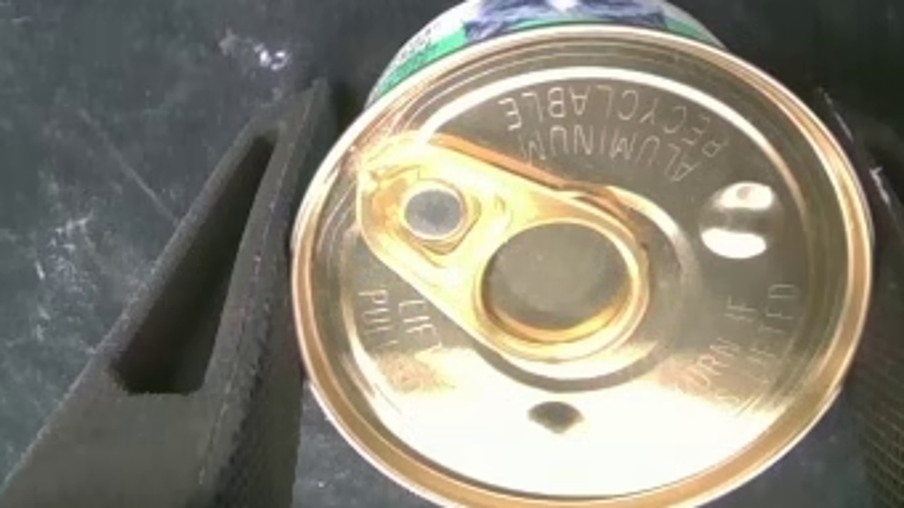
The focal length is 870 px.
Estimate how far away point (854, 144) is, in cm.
11.3
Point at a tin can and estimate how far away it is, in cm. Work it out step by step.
Position in the image: (586, 224)
Opposite edges: (356, 122), (810, 429)
Size in pixels = √((810 - 356)² + (429 - 122)²) = 548 px
Actual size ≈ 6.9 cm
Distance = focal length × actual size / size in pixels = 870 × 6.9 / 548 = 11.0 cm
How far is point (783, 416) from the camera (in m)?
0.110
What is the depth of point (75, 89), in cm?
12.2
